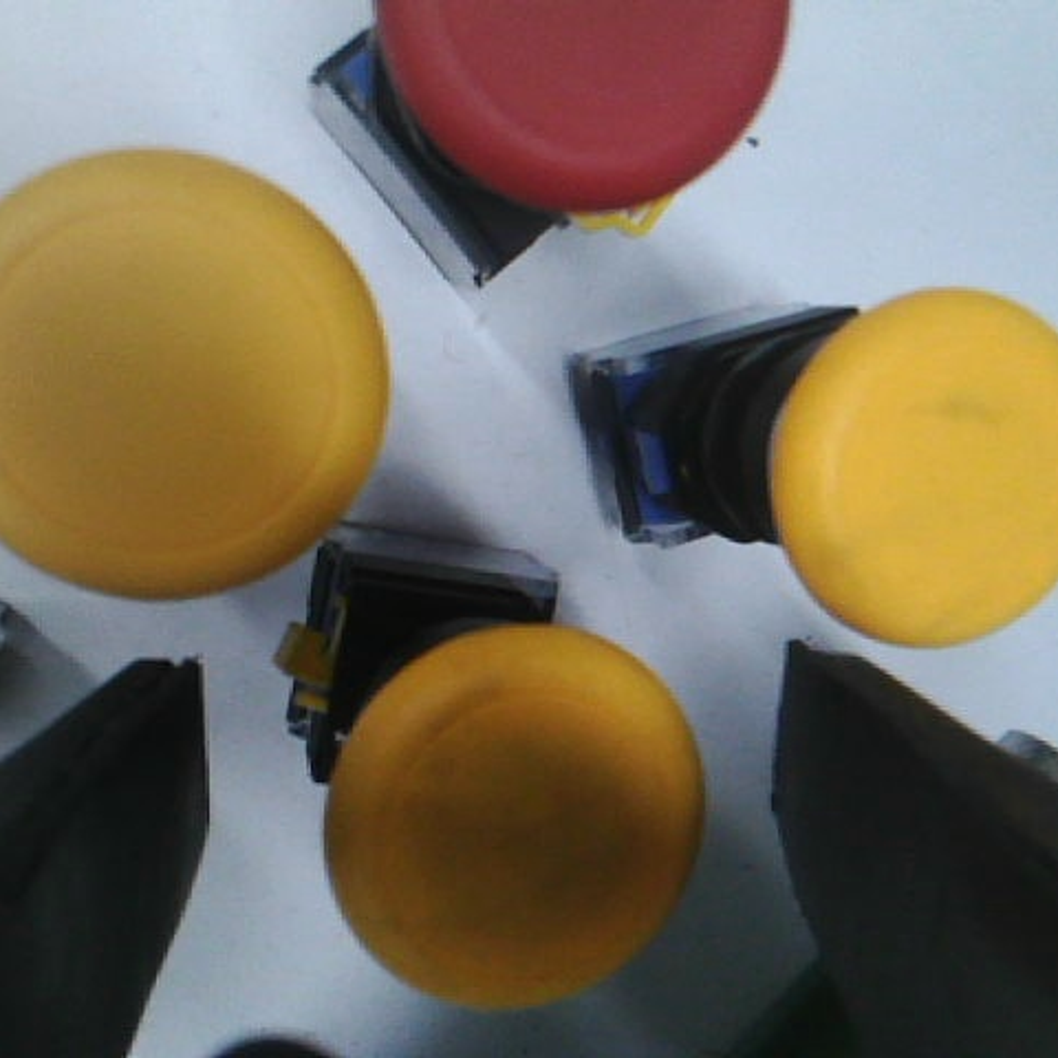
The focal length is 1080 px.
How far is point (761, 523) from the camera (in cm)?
13.7
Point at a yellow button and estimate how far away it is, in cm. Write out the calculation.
Pixel: (155, 364)
Edges: (155, 150), (155, 596)
Apparent size = 596 - 150 = 446 px
Actual size ≈ 3.8 cm
Distance = focal length × actual size / apparent size = 1080 × 3.8 / 446 = 9.2 cm
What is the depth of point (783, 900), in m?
0.20
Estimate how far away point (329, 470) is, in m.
0.10
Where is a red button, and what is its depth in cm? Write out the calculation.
Pixel: (576, 104)
Edges: (408, 105), (759, 105)
Apparent size = 759 - 408 = 351 px
Actual size ≈ 3.3 cm
Distance = focal length × actual size / apparent size = 1080 × 3.3 / 351 = 10.2 cm
